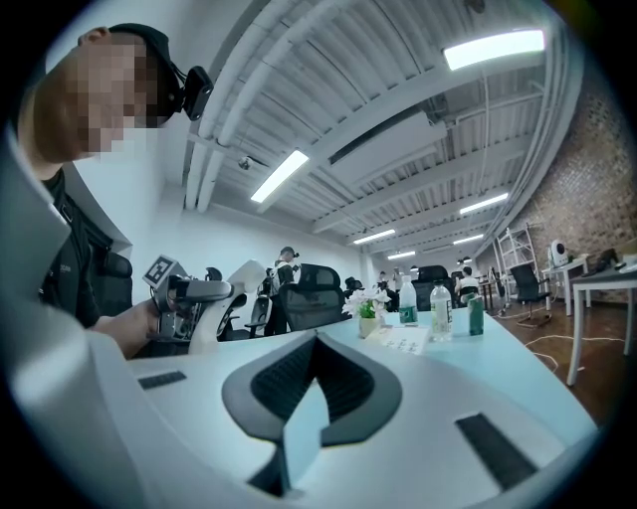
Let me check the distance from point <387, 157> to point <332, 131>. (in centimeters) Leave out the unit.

81.6

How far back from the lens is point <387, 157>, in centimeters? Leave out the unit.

176.2

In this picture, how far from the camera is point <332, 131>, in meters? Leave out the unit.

1.622

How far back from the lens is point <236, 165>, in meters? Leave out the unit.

2.067

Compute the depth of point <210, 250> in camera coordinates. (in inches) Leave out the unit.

93.3

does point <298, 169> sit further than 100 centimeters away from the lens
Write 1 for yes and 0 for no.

1

